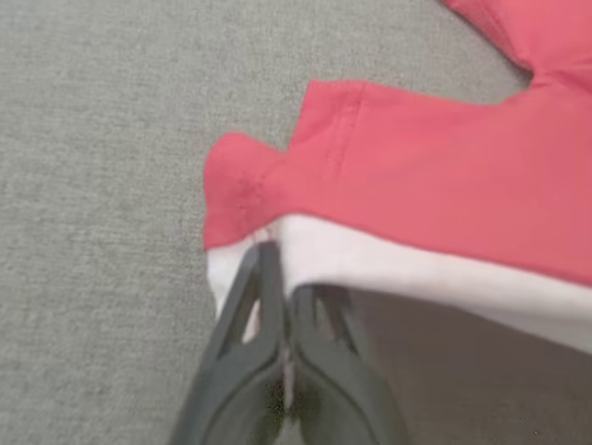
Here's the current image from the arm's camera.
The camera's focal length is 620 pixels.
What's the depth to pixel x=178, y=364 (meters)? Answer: About 0.159 meters
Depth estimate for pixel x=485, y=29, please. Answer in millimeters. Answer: About 282 millimeters
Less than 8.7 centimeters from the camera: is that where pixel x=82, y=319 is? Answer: Nope
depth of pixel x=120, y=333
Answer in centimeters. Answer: About 16.1 centimeters
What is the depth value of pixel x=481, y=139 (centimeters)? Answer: About 19.9 centimeters
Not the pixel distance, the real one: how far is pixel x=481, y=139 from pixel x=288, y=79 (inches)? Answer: About 3.1 inches
